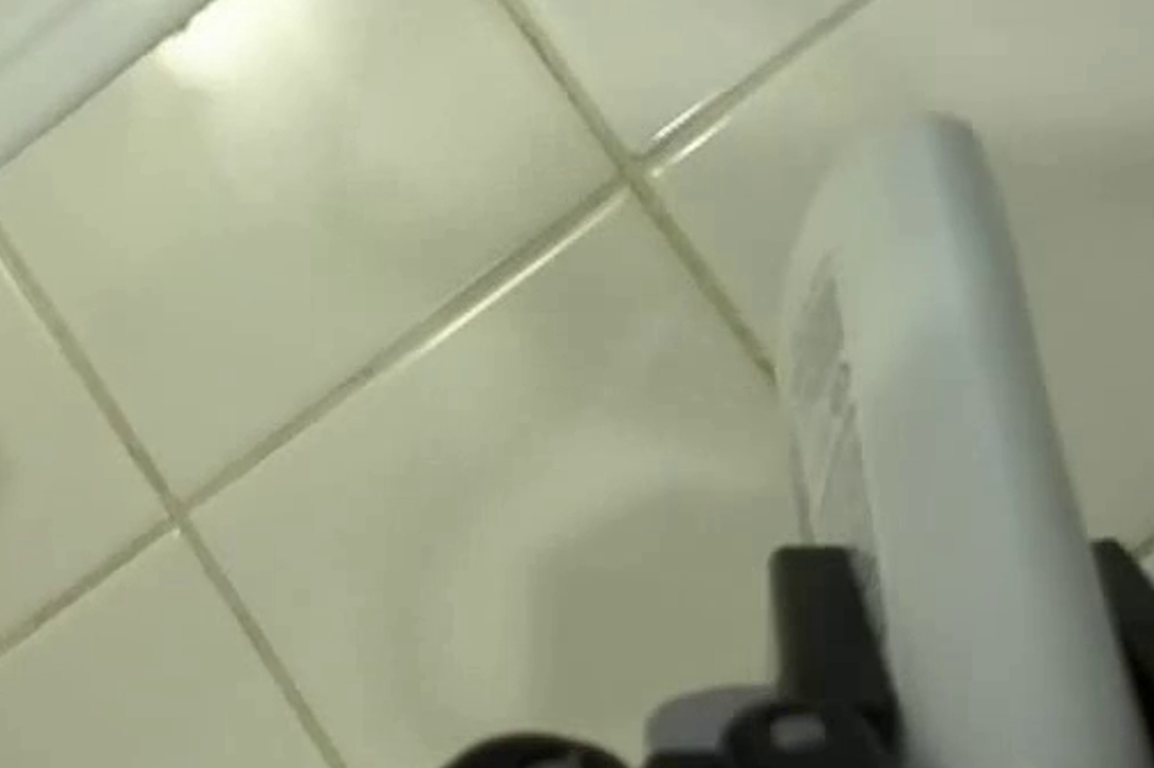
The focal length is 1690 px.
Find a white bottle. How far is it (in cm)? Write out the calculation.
Position in the image: (932, 484)
Edges: (874, 621), (1091, 560)
Size in pixels = sqrt((1091 - 874)**2 + (621 - 560)**2) = 225 px
Actual size ~ 2.0 cm
Distance from the camera = focal length * actual size / size in pixels = 1690 * 2.0 / 225 = 15.0 cm
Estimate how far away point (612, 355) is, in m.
0.319
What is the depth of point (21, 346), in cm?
34.7
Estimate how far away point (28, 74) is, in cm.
35.4
